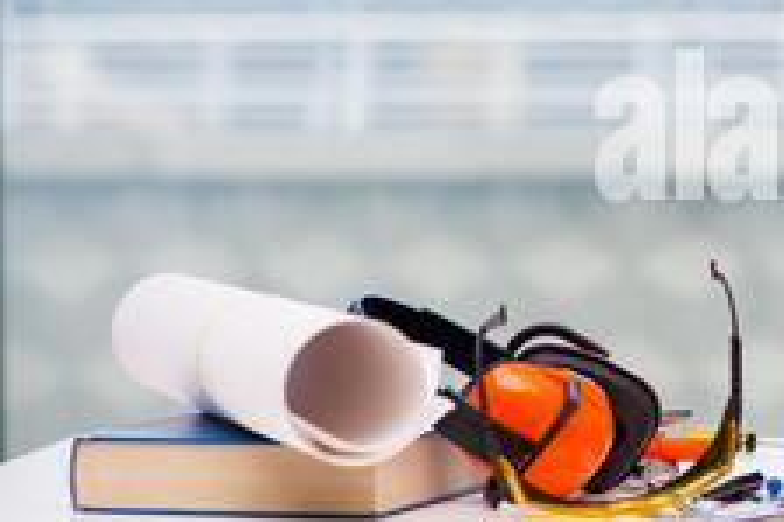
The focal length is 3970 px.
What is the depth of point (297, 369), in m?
2.40
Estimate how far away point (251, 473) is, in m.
2.41
